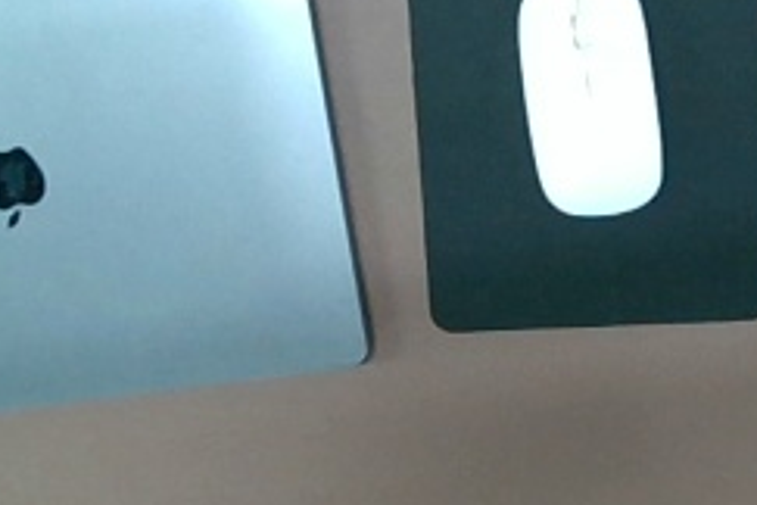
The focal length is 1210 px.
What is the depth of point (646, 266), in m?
0.567
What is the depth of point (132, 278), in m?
0.567
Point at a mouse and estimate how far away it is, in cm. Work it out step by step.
Position in the image: (587, 51)
Edge pixels: (524, 102), (654, 84)
Size in the image = sqrt((654 - 524)^2 + (102 - 84)^2) = 131 px
Physical size ≈ 6.0 cm
Distance from the camera = focal length * physical size / size in the image = 1210 * 6.0 / 131 = 55.4 cm
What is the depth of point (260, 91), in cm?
55.3
